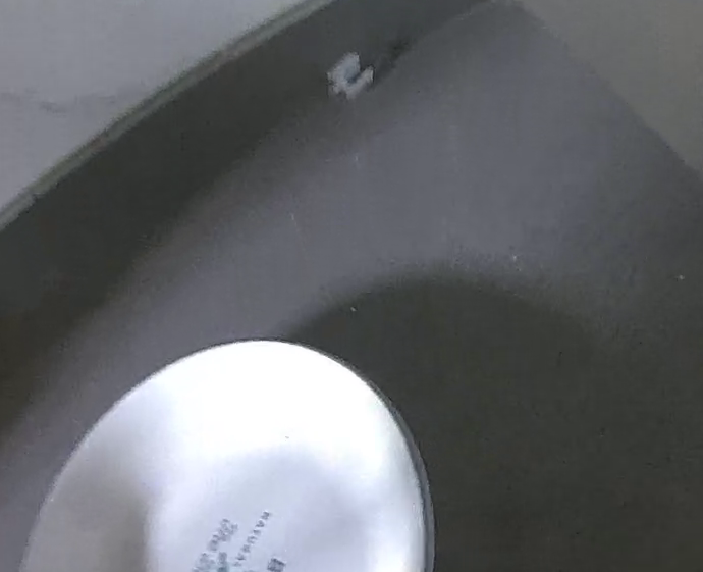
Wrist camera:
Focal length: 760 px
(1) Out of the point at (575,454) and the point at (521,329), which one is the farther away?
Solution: The point at (521,329)
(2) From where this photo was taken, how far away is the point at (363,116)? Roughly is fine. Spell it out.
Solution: Three hundred ninety-two millimetres
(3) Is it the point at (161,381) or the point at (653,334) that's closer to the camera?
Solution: The point at (653,334)
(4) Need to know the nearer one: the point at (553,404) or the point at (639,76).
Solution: The point at (553,404)
